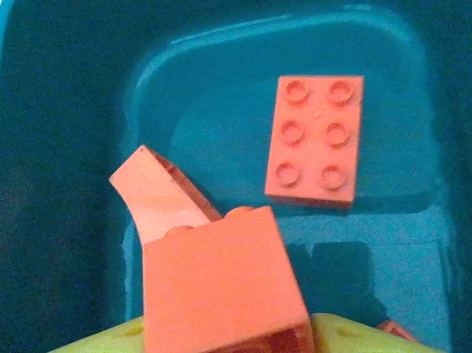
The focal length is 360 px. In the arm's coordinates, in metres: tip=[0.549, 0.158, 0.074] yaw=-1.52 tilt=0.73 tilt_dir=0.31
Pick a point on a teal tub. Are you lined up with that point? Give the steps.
Teal tub: at (51, 206)
Going straight down, the gripper lands at: (242, 332)
Offset right in the picture ≈ -0.075 m
Offset up in the picture ≈ 0.041 m
Picture right, in the arm's axes = (cos(yaw), sin(yaw)) = (cos(-1.52), sin(-1.52)) = (0.051, -0.999)
Picture up, in the arm's axes = (-sin(yaw), cos(yaw)) = (0.999, 0.051)
Move = offset right × picture right + offset up × picture up = -0.075 × (0.051, -0.999) + 0.041 × (0.999, 0.051) = (0.037, 0.077) m
Goal = tip + move = (0.549, 0.158) + (0.037, 0.077) = (0.586, 0.235) m
Length of the move = √(0.037² + 0.077²) = 0.085 m
Lined up (within 0.02 m)? 0.085 ≥ 0.02, so no
